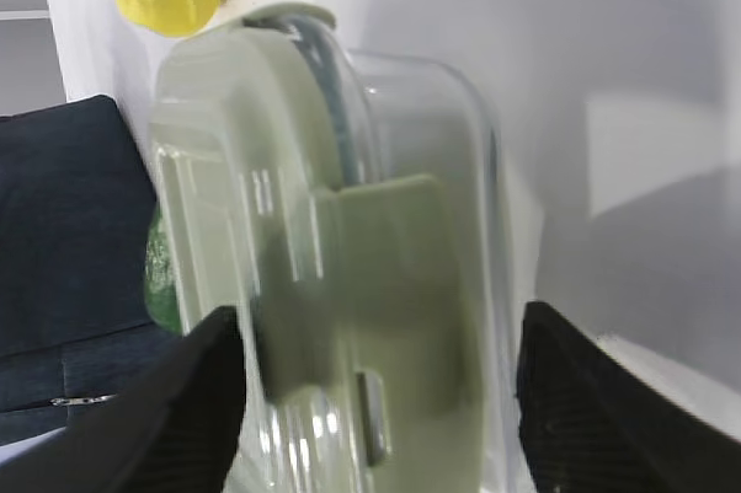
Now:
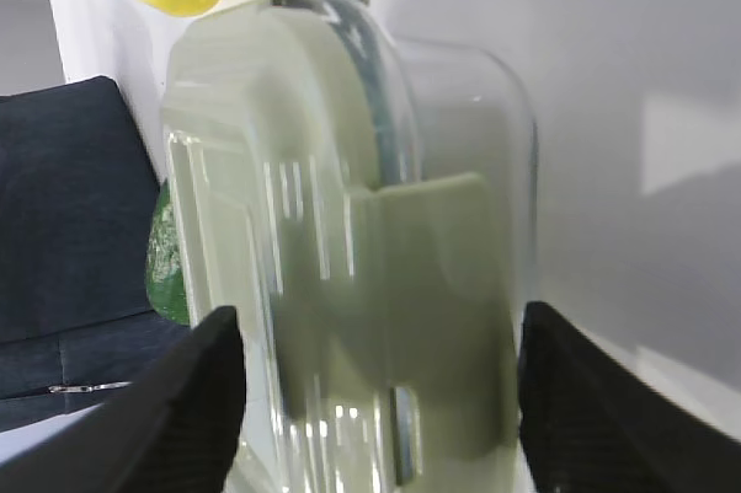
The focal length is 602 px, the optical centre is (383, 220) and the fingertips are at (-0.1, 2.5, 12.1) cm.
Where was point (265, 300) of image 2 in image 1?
[246, 301]
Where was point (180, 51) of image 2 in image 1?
[166, 69]
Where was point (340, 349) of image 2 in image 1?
[312, 341]
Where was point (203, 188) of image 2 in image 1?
[191, 199]
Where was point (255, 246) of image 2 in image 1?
[237, 250]
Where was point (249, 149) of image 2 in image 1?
[225, 158]
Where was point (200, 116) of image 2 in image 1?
[183, 129]
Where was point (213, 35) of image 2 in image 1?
[193, 53]
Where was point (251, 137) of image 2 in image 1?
[227, 147]
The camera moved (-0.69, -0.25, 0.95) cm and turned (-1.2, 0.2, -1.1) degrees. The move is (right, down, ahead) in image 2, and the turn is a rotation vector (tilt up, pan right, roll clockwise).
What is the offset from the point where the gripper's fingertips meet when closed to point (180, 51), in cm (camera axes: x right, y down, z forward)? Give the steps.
In image 1: (166, 69)
Lens distortion: small
With the camera's turn undone = (166, 69) rotated by (1.2, -0.2, 1.1) degrees = (165, 51)
Parallax in x = 165 - 180 = -15 px
Pixels from centre = 165 - 383 = -218 px
Depth = (focal length * move right - pixels from centre * move ahead) / parallax = (602 * (-0.69) - (-218) * 0.95) / (-15) = (-415.38 - (-207.1)) / (-15) = -208.28 / (-15) = 13.9 cm
Right of the camera = (x - centre x) * depth / focal length = (180 - 383) * 13.9 / 602 = -4.7 cm
Down from the camera = (y - centre y) * depth / focal length = (51 - 220) * 13.9 / 602 = -3.9 cm
Offset = (right, down, depth) - fingertips = (-4.7, -3.9, 13.9) - (-0.1, 2.5, 12.1) = (-4.6, -6.4, 1.8) cm
Between the fingers? no
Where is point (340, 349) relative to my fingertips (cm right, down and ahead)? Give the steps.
In image 1: (312, 341)
Lens distortion: small
With the camera's turn undone = (312, 341) rotated by (1.2, -0.2, 1.1) degrees = (308, 327)
Parallax in x = 308 - 340 = -32 px
Pixels from centre = 308 - 383 = -75 px
Depth = (focal length * move right - pixels from centre * move ahead) / parallax = (602 * (-0.69) - (-75) * 0.95) / (-32) = (-415.38 - (-71.25)) / (-32) = -344.13 / (-32) = 10.8 cm
Right of the camera = (x - centre x) * depth / focal length = (340 - 383) * 10.8 / 602 = -0.8 cm
Down from the camera = (y - centre y) * depth / focal length = (349 - 220) * 10.8 / 602 = 2.3 cm
Offset = (right, down, depth) - fingertips = (-0.8, 2.3, 10.8) - (-0.1, 2.5, 12.1) = (-0.7, -0.2, -1.3) cm
Between the fingers? yes
